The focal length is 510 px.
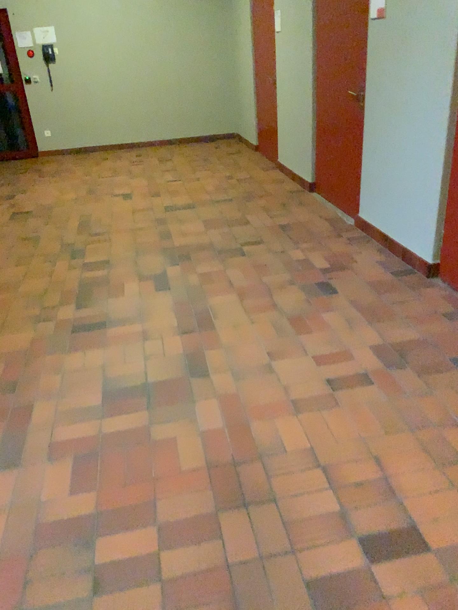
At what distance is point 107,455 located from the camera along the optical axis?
1.98 meters

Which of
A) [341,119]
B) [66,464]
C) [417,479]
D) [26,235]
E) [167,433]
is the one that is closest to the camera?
[417,479]

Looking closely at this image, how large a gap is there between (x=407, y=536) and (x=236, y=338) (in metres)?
1.36

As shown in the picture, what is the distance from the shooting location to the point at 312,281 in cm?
330

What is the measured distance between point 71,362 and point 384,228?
2.42 meters

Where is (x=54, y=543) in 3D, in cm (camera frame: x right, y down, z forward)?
(-55, 78, 162)

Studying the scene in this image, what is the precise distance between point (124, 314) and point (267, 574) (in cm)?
185

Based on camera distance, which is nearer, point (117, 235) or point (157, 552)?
point (157, 552)

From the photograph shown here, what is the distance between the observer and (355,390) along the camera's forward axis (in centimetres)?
224

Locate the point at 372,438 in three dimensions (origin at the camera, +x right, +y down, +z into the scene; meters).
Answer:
(0.56, 0.54, 1.96)

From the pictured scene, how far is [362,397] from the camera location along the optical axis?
219cm

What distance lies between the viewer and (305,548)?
1.55 m

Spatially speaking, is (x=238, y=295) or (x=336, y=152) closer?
(x=238, y=295)

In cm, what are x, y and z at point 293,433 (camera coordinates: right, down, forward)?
(26, 54, 202)

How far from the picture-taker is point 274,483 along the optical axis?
179cm

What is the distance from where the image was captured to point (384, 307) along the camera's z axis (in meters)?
2.91

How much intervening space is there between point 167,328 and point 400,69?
218cm

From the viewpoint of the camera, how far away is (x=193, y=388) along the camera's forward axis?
7.66 feet

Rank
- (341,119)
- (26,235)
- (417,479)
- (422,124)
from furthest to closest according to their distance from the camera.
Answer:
(26,235)
(341,119)
(422,124)
(417,479)

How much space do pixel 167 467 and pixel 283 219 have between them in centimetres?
302

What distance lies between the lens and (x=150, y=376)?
2443 mm

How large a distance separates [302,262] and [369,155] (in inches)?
39.0

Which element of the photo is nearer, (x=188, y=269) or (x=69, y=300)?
(x=69, y=300)
